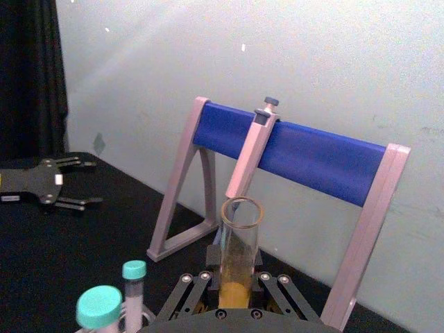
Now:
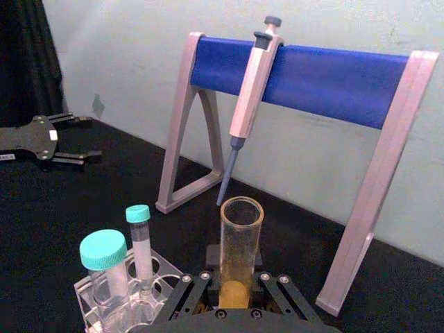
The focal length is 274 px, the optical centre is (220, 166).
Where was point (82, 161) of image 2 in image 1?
[83, 208]
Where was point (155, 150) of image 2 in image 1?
[153, 195]
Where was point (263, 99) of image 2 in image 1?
[259, 166]
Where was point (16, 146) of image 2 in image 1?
[22, 189]
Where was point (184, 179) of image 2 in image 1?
[178, 226]
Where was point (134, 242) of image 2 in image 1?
[128, 298]
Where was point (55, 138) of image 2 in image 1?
[60, 182]
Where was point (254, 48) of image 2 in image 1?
[254, 122]
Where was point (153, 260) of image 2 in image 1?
[142, 314]
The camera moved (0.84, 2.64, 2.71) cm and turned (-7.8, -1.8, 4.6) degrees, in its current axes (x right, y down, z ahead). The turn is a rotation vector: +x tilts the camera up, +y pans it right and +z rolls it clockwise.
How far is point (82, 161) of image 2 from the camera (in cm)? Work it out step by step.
In image 1: (83, 208)
Lens distortion: small
Corrected for the turn = (83, 208) rotated by (7.8, 1.8, -4.6) degrees = (98, 180)
Shift in y = 180 - 161 = 19 px
Pixels from centre = 180 - 166 = 14 px
Depth = (focal length * move down - pixels from centre * move ahead) / shift = (274 * 2.64 - 14 * 2.71) / 19 = (723.36 - 37.94) / 19 = 685.42 / 19 = 36.1 cm
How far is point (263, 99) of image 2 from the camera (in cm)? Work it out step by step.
In image 1: (259, 166)
Lens distortion: small
Corrected for the turn = (259, 166) rotated by (7.8, 1.8, -4.6) degrees = (267, 125)
Shift in y = 125 - 99 = 26 px
Pixels from centre = 125 - 166 = -41 px
Depth = (focal length * move down - pixels from centre * move ahead) / shift = (274 * 2.64 - (-41) * 2.71) / 26 = (723.36 - (-111.11)) / 26 = 834.47 / 26 = 32.1 cm
